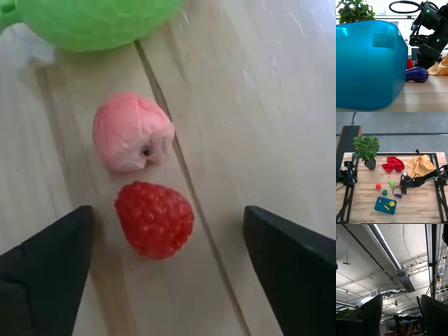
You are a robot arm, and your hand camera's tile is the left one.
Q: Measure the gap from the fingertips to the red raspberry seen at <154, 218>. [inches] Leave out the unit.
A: 0.6
